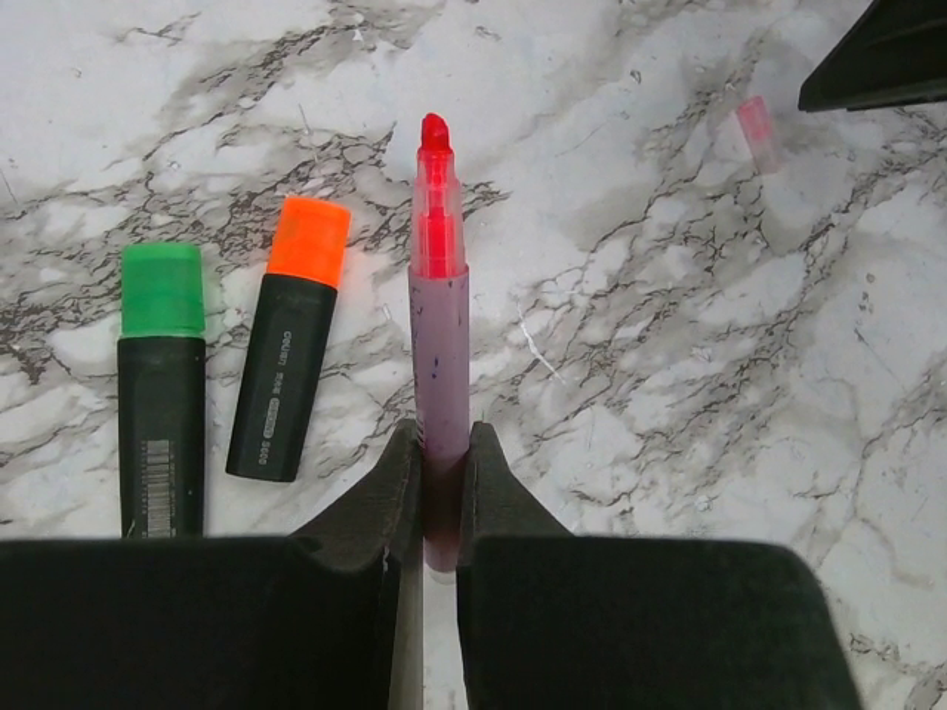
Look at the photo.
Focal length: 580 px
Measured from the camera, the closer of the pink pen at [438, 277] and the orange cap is the pink pen.
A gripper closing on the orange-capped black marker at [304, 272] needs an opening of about 0.026 metres.
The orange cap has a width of 0.025 metres.
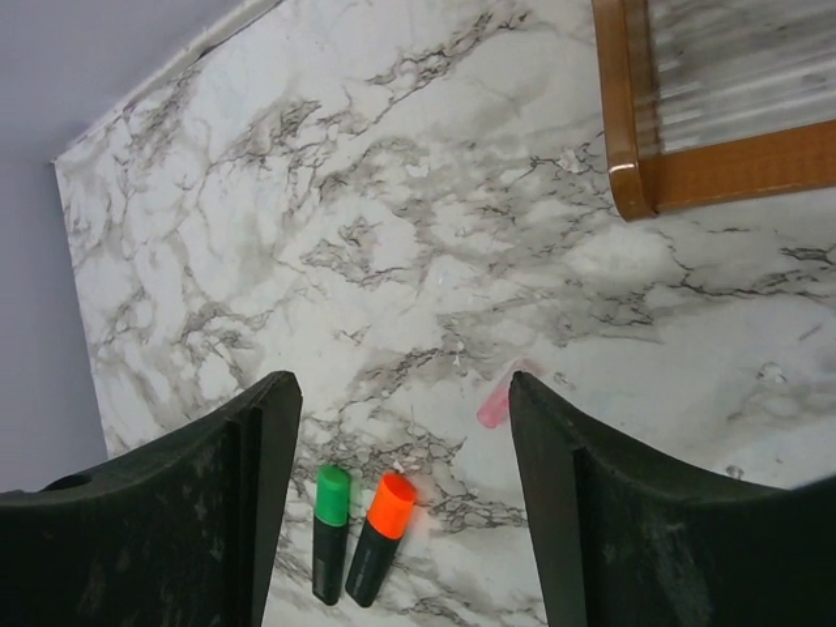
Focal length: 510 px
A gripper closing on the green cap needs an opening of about 0.022 metres.
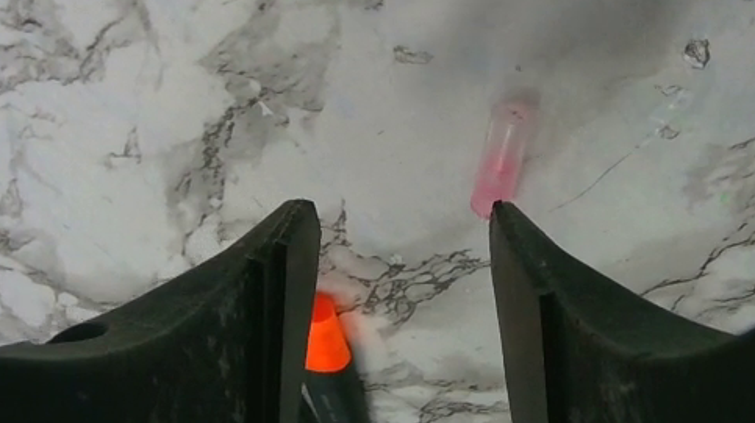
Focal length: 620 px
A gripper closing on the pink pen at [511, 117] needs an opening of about 0.013 metres.
